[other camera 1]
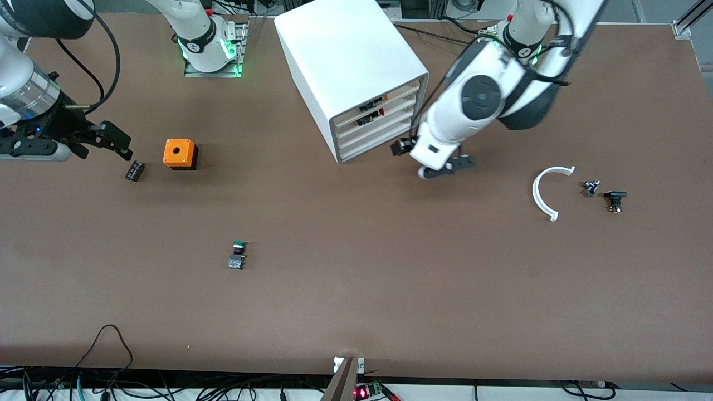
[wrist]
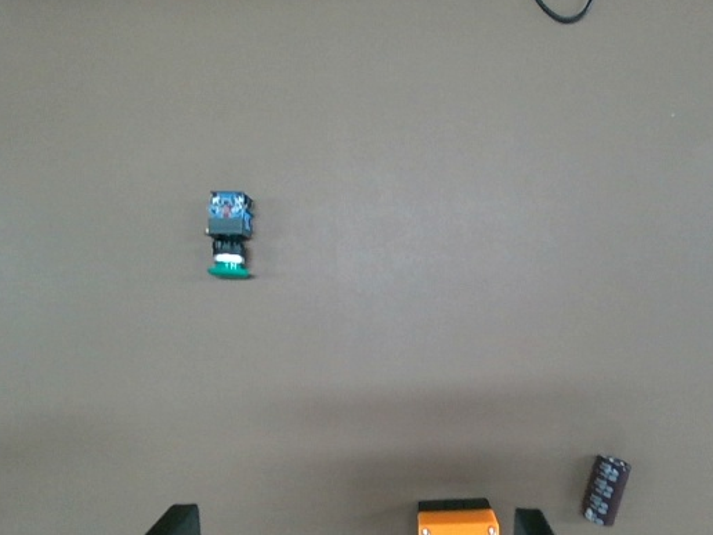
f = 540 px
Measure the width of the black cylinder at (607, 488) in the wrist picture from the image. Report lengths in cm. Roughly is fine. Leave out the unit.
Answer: 3
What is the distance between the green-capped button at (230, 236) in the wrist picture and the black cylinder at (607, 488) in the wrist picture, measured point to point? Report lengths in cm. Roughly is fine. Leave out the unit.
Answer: 43
